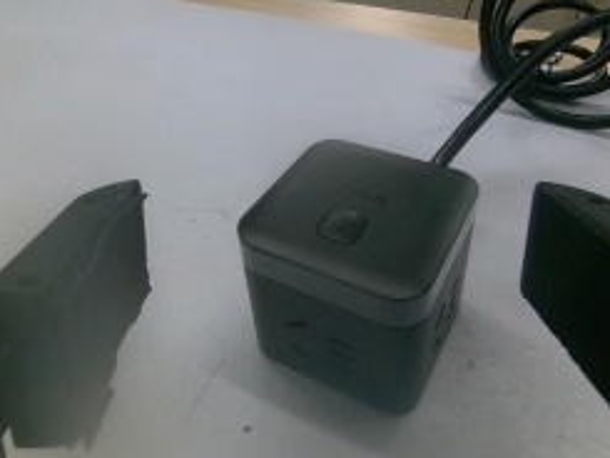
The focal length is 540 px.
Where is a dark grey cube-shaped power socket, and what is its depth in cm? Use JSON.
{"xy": [357, 227], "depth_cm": 15.5}
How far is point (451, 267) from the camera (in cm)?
15.7
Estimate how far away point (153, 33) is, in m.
0.436
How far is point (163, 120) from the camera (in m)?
0.326
